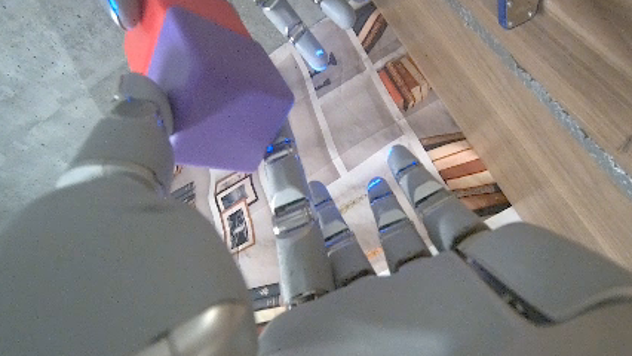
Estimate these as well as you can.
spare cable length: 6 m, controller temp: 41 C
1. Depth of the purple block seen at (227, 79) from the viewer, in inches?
4.7 inches
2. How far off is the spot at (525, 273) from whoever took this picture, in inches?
2.5 inches
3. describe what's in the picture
A grey robotic hand holds a purple and a red block above a surface printed with books and picture frames, with a wooden surface to the right and another robotic hand partly visible at the top.
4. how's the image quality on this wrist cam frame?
It's a bit soft and grainy, but the main shapes are still clear.
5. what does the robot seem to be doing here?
handling colored blocks
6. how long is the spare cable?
6 m
